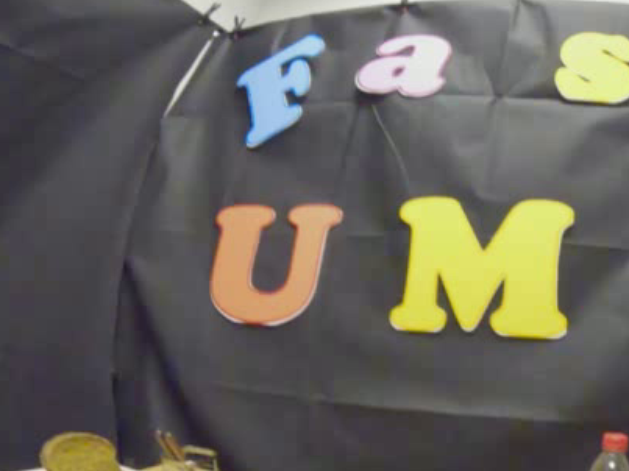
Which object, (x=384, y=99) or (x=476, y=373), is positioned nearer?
(x=476, y=373)

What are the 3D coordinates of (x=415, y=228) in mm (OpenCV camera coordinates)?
(215, -15, 1057)

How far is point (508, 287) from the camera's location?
0.923 meters

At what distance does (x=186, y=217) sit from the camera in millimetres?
1306

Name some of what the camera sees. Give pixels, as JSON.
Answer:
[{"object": "bread slice", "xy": [80, 465]}]

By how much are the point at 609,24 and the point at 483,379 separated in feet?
3.394

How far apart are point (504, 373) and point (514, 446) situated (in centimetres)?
16.4

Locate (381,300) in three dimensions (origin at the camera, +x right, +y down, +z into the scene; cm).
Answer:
(14.2, 15.4, 103.3)

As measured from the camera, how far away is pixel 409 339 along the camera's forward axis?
3.199 ft

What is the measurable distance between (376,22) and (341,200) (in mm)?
626

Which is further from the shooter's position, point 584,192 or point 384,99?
point 384,99

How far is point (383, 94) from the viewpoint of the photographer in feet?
4.008

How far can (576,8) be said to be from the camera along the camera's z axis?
3.519 ft

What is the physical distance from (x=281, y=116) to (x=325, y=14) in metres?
0.421

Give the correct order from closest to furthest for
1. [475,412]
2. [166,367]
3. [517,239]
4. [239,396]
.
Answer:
[475,412]
[517,239]
[239,396]
[166,367]

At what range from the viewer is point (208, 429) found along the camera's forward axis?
1099 millimetres

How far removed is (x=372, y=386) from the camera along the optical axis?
3.189ft

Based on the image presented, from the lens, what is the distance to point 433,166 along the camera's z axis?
1087 millimetres
